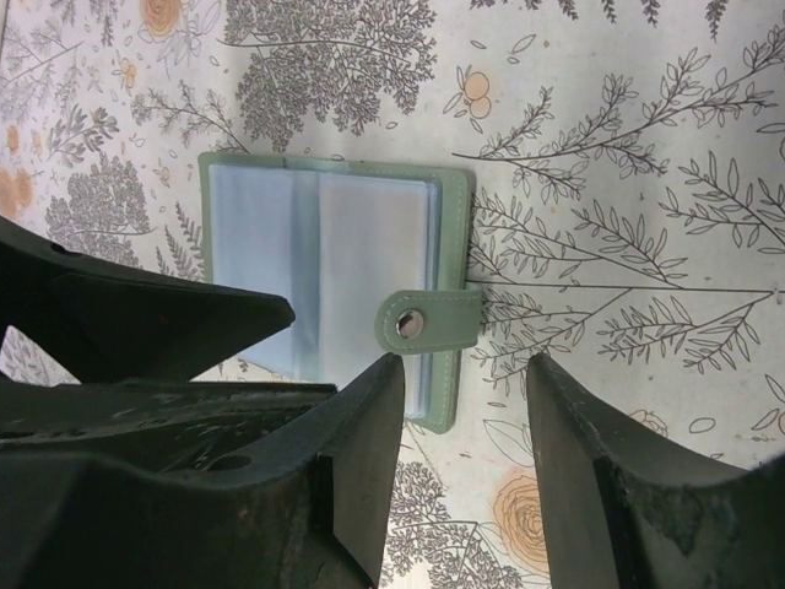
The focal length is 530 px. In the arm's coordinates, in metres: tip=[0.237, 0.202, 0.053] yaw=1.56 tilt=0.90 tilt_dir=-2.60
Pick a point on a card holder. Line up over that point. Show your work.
Card holder: at (334, 233)
Going straight down, the gripper lands at: (540, 335)
Offset right in the image ≈ -0.090 m
Offset up in the image ≈ 0.036 m
Image right, in the arm's axes = (cos(yaw), sin(yaw)) = (cos(1.56), sin(1.56)) = (0.011, 1.000)
Image up, in the arm's axes = (-sin(yaw), cos(yaw)) = (-1.000, 0.011)
Move = offset right * image right + offset up * image up = -0.090 * (0.011, 1.000) + 0.036 * (-1.000, 0.011) = (-0.037, -0.090) m
Target = tip + move = (0.237, 0.202) + (-0.037, -0.090) = (0.200, 0.112) m
Distance to move = sqrt((-0.037)^2 + (-0.090)^2) = 0.097 m
Lined up to begin with (within 0.02 m)? 0.097 >= 0.02, so no
